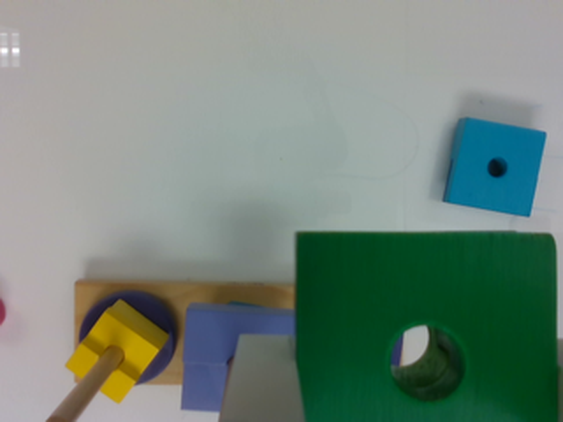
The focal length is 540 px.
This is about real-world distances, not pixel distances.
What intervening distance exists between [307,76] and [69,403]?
0.303m

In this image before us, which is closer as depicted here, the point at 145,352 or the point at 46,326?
the point at 145,352

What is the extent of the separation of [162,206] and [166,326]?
0.331 ft

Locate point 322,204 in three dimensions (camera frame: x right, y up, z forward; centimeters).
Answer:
(3.5, 0.5, 46.5)

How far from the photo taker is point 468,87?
461mm

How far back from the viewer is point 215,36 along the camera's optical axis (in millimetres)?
454

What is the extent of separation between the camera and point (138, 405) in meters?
0.470

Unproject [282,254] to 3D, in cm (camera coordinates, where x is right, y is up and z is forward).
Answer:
(0.0, -3.8, 46.7)

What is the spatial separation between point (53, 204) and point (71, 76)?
10.9cm

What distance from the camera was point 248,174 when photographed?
0.463 m

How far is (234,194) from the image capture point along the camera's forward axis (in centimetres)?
46.3

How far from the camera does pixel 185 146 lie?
18.11 inches

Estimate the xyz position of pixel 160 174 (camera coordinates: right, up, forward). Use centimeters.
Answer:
(-10.3, 3.0, 46.1)

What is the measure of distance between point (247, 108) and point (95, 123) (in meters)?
0.128

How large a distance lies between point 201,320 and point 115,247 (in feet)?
0.423

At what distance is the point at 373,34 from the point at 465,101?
0.096 metres

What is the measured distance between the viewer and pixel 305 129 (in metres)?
0.461

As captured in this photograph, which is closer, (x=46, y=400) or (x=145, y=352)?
(x=145, y=352)

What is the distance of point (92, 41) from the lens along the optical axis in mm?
452

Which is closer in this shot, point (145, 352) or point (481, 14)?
point (145, 352)

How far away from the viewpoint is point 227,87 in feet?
1.499
